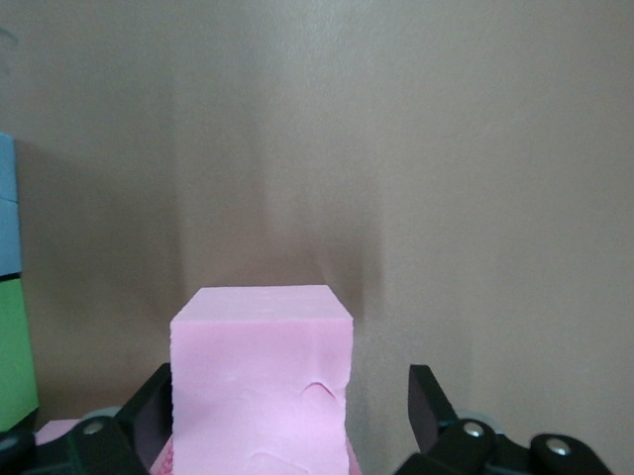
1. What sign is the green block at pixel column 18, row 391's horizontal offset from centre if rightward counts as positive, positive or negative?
negative
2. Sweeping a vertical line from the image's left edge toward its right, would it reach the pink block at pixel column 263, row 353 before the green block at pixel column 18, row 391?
no
